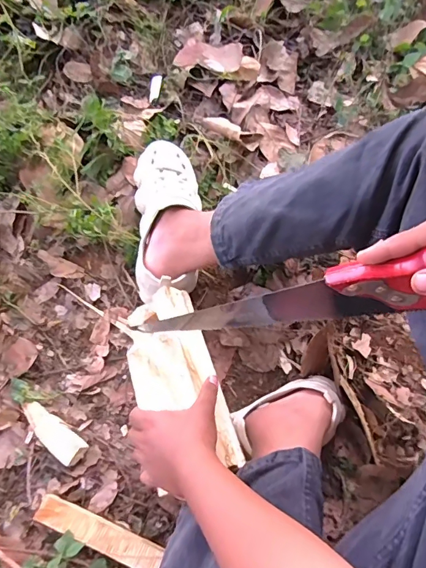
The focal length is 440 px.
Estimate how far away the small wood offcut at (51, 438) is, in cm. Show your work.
Edge pixels: (22, 404), (82, 458)
Actual size ≈ 11.9 cm
Size in the image = √((82 − 22)² + (458 − 404)²) = 81 px
Distance = focal length × actual size ÷ size in the image = 440 × 11.9 ÷ 81 = 64.6 cm
